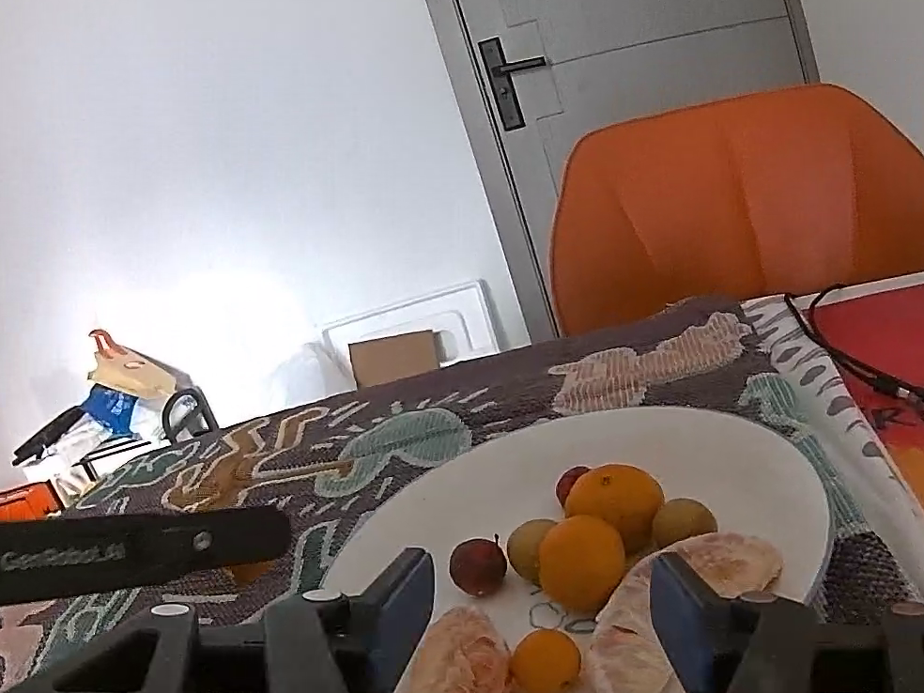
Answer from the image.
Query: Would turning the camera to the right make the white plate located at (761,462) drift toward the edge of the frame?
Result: no
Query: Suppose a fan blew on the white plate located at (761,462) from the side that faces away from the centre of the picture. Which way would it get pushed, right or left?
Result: left
